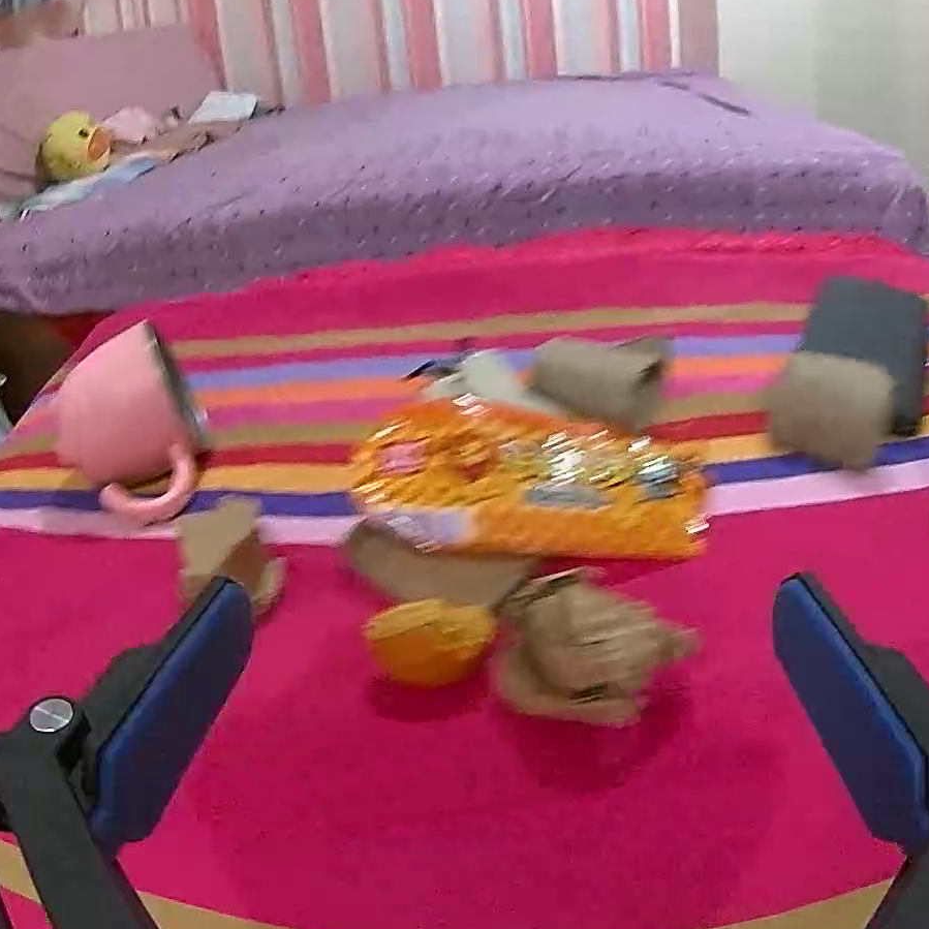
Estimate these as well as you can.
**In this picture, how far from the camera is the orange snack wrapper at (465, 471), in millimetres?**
243

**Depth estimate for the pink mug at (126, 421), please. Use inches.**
10.6

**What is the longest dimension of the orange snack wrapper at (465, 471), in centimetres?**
14.6

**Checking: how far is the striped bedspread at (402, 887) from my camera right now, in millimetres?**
138

